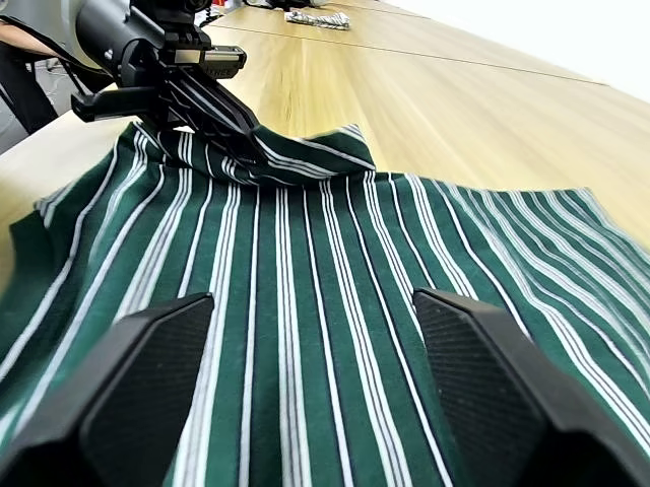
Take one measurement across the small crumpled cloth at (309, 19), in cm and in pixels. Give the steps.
Real size: about 15.5 cm
Edges: (285, 19), (349, 21)
Size in pixels = sqrt((349 - 285)^2 + (21 - 19)^2) = 64 px
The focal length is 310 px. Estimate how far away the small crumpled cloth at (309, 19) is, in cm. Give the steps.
Depth = focal length * real size / size in pixels = 310 * 15.5 / 64 = 75.1 cm
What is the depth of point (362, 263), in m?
0.188
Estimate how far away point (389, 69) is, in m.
0.518
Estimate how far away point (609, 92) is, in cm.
59.0
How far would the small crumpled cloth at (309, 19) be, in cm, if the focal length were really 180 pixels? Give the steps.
Depth = focal length * real size / size in pixels = 180 * 15.5 / 64 = 43.6 cm
